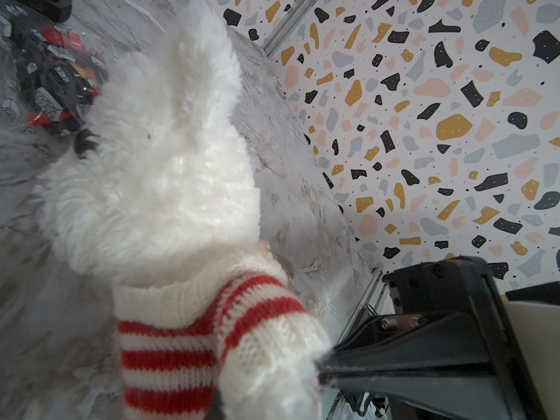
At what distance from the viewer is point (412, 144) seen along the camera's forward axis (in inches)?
26.42

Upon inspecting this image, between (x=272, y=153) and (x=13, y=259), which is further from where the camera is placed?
(x=272, y=153)

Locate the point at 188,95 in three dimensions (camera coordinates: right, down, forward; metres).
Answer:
(-0.040, -0.046, 0.099)

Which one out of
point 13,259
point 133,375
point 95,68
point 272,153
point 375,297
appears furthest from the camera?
point 375,297

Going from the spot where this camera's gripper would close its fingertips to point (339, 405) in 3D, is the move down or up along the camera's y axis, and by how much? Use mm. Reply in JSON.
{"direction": "down", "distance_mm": 216}

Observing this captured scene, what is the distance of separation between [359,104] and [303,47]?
0.244 metres

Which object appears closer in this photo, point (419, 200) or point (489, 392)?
point (489, 392)

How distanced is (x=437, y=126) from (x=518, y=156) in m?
0.168

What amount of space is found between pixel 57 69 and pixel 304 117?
2.203 ft

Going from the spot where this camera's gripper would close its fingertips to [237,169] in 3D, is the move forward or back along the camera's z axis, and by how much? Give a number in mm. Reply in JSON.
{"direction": "forward", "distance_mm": 32}

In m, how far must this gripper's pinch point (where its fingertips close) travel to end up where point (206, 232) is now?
0.053

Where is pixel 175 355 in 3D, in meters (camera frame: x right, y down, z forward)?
(-0.038, 0.049, 0.079)

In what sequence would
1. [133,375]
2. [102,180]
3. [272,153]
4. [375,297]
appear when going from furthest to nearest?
[375,297], [272,153], [102,180], [133,375]

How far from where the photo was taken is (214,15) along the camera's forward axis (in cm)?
10.6

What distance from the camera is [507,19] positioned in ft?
1.895

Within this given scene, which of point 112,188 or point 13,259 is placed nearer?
point 112,188

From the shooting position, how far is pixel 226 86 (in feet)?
0.343

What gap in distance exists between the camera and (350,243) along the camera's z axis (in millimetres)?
641

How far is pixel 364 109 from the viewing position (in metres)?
0.707

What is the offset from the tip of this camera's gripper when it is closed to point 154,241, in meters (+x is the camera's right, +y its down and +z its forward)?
(-0.042, -0.042, 0.005)

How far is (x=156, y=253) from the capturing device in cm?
9.5

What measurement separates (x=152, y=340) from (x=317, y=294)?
1.229 ft

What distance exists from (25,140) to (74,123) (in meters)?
0.039

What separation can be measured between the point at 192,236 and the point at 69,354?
146mm

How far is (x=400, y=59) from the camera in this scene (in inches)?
25.94

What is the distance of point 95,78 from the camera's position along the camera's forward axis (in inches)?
8.55

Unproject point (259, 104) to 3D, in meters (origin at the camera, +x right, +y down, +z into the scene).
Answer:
(-0.052, -0.228, 0.555)
